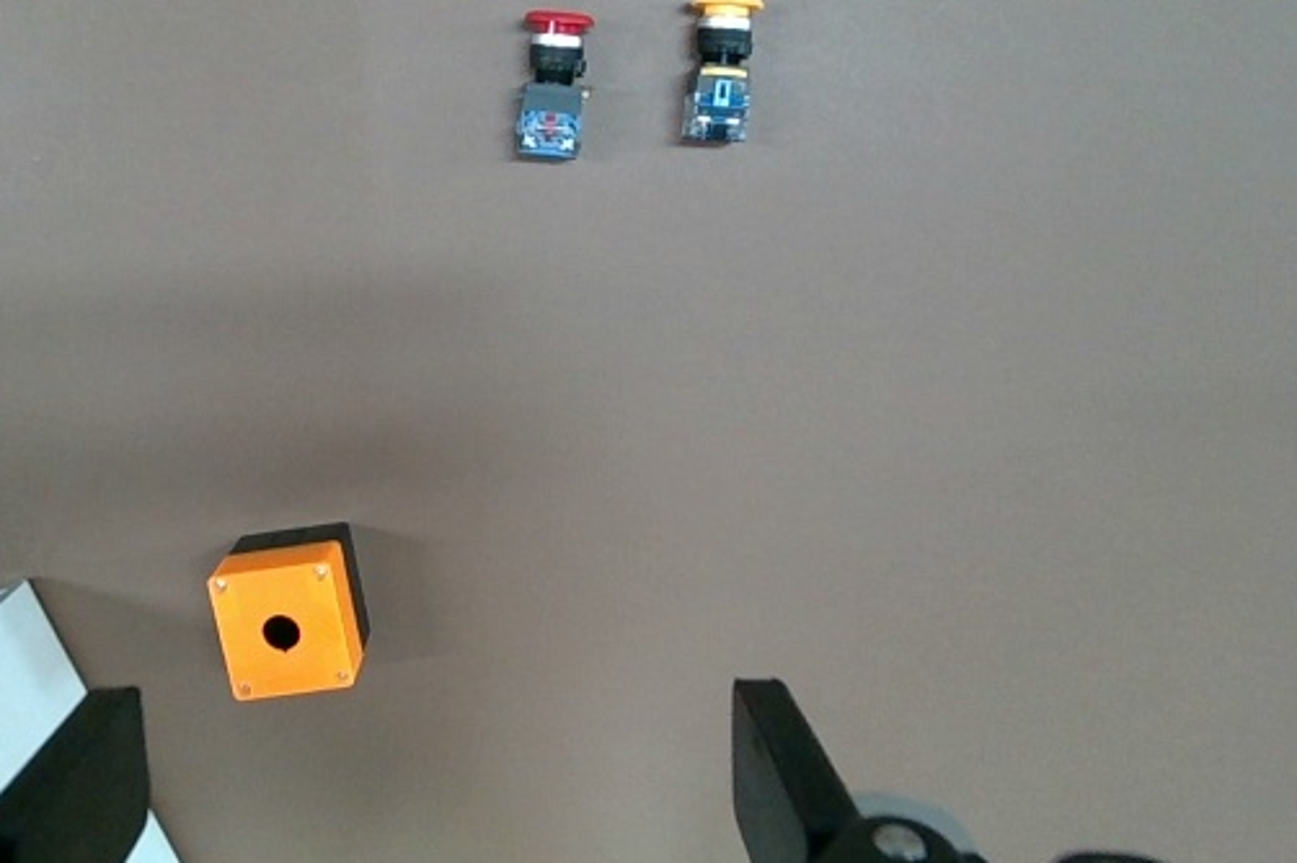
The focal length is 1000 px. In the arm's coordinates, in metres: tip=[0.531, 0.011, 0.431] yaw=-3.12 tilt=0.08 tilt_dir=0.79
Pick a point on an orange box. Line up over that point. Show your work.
Orange box: at (288, 605)
Spot straight below the gripper: (521, 312)
Offset right in the image: about -0.132 m
Offset up in the image: about -0.159 m
Image right, in the arm's axes = (cos(yaw), sin(yaw)) = (cos(-3.12), sin(-3.12)) = (-1.000, -0.022)
Image up, in the arm's axes = (-sin(yaw), cos(yaw)) = (0.022, -1.000)
Move = offset right * image right + offset up * image up = -0.132 * (-1.000, -0.022) + (-0.159) * (0.022, -1.000) = (0.129, 0.162) m
Goal = tip + move = (0.531, 0.011) + (0.129, 0.162) = (0.660, 0.173) m
Distance to move = sqrt(0.129^2 + 0.162^2) = 0.207 m
Lined up before the move (within 0.02 m)? 0.207 >= 0.02, so no
